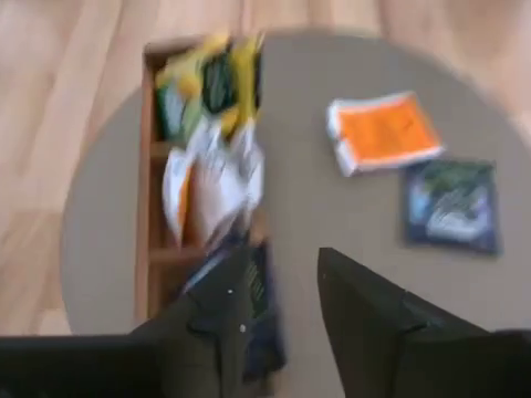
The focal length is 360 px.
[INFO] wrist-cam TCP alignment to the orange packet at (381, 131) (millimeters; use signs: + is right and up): (93, 7)
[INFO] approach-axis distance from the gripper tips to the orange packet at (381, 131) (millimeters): 195
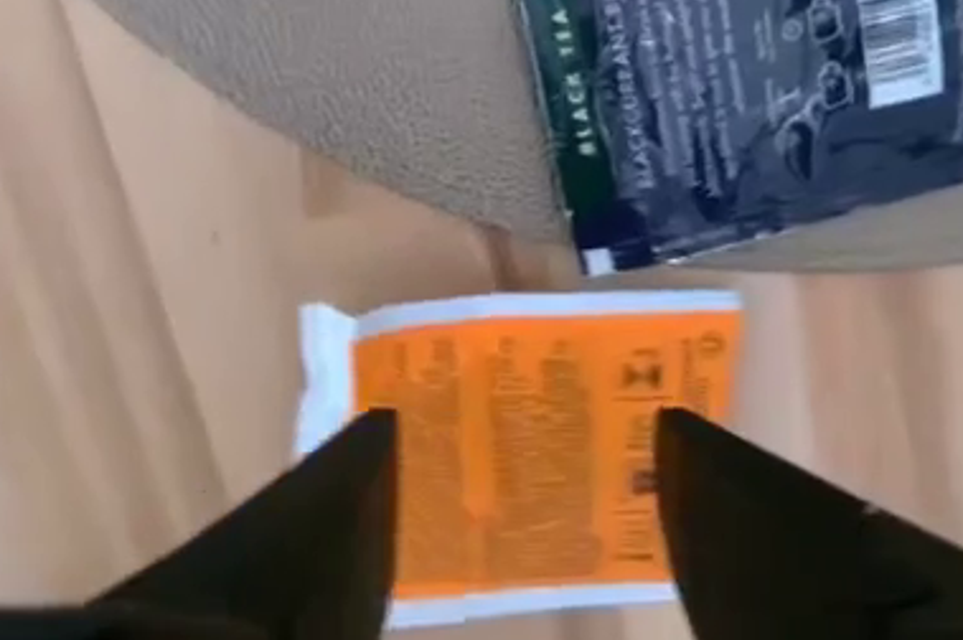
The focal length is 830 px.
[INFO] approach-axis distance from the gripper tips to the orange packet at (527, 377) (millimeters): 33
